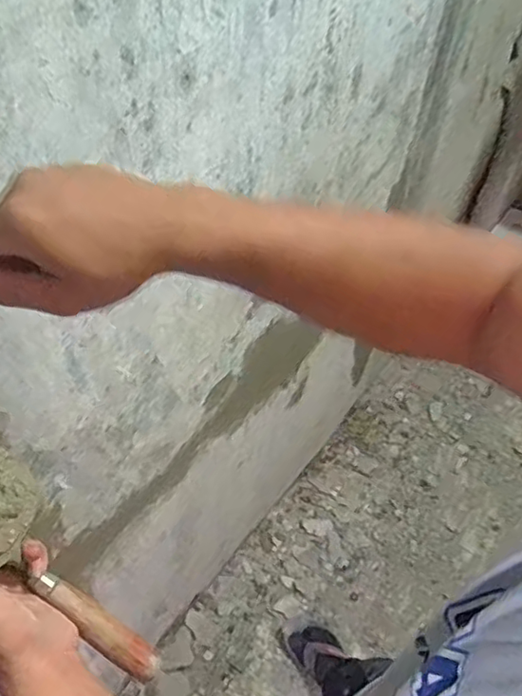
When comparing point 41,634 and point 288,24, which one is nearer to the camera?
point 41,634

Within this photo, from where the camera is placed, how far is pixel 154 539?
3.331ft

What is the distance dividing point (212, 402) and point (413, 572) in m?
0.87

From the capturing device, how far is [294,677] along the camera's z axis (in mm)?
1356

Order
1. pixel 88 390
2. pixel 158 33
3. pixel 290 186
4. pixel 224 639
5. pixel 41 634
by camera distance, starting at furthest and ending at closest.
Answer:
pixel 224 639 > pixel 290 186 > pixel 88 390 > pixel 158 33 > pixel 41 634

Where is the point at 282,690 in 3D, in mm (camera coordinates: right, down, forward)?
(51, 802, 1338)

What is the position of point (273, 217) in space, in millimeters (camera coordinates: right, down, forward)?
(6, -78, 386)

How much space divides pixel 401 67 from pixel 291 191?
10.73 inches

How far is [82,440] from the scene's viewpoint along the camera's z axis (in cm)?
69.4

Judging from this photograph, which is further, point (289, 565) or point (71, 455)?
point (289, 565)

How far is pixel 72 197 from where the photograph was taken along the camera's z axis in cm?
34.7

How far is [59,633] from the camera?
0.37 meters

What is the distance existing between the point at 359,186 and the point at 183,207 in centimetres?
73.7

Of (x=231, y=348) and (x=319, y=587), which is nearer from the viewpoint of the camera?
(x=231, y=348)

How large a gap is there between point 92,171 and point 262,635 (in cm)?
132.4

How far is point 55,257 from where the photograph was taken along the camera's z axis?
1.120 feet

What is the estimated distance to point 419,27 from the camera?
3.159 ft

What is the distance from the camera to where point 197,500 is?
1112mm

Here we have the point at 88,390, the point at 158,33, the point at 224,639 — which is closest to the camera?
the point at 158,33

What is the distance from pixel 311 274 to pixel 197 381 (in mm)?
516

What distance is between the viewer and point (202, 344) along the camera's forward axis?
0.84 m

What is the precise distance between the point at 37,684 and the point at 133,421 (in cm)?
46.3

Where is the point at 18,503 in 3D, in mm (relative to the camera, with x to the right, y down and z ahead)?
(-162, 104, 379)
